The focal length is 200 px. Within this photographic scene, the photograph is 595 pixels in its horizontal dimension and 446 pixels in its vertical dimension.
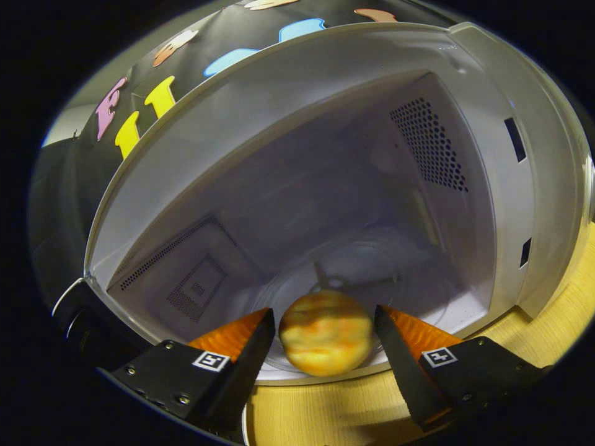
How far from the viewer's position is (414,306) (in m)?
0.13

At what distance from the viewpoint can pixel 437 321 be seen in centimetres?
10.2

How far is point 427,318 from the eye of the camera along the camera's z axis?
0.11 m

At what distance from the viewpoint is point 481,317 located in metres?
0.08

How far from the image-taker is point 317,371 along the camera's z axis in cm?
8.8

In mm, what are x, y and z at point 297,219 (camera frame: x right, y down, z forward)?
(-1, -5, 278)

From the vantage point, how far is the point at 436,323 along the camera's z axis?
0.334ft

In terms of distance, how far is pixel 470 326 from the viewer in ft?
0.27

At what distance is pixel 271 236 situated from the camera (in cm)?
29.8

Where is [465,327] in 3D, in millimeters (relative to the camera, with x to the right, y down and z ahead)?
(109, 81, 82)

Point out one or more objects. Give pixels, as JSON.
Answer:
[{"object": "white microwave", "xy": [548, 167]}]
